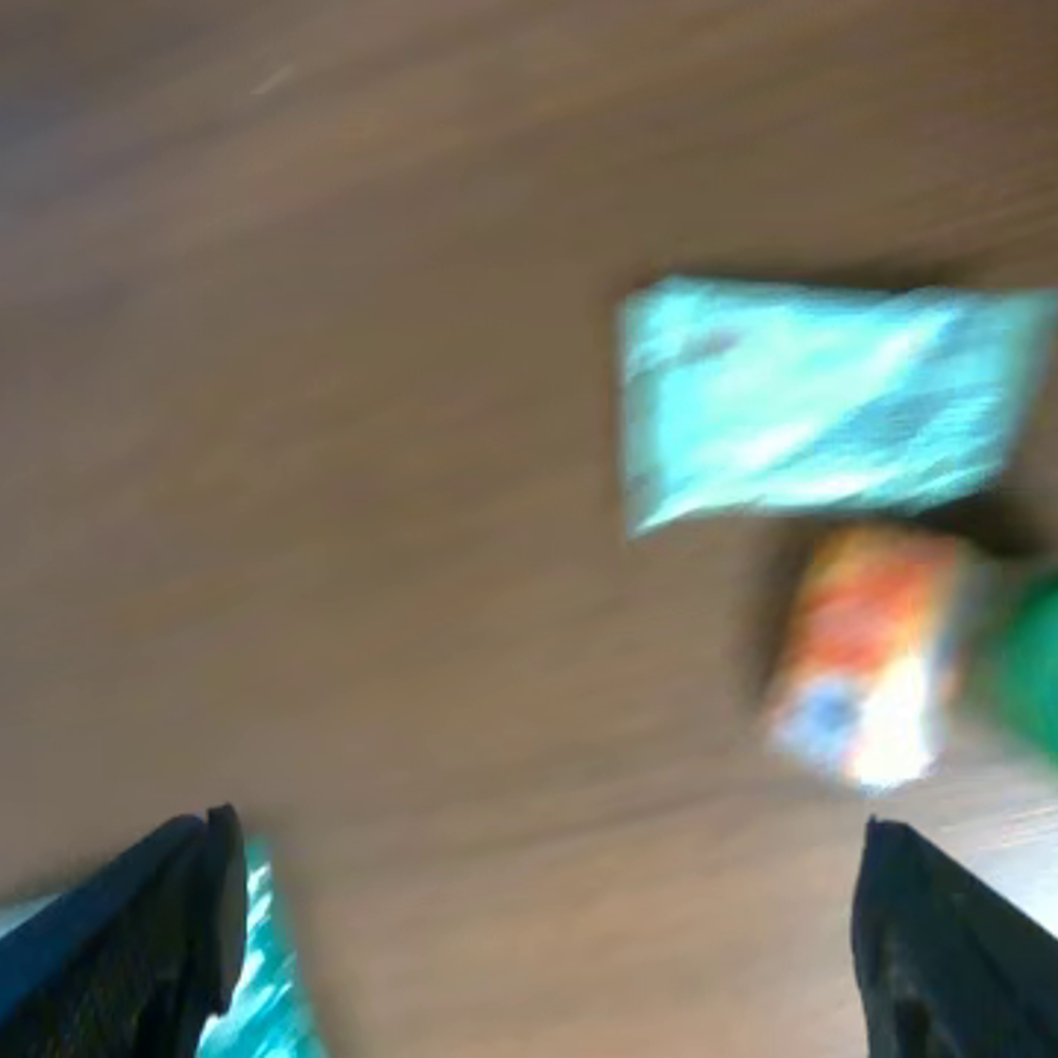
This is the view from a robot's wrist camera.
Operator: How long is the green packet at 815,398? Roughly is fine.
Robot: about 14 cm
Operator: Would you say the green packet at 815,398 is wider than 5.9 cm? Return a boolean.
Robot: true
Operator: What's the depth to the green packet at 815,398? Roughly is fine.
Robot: about 33 cm
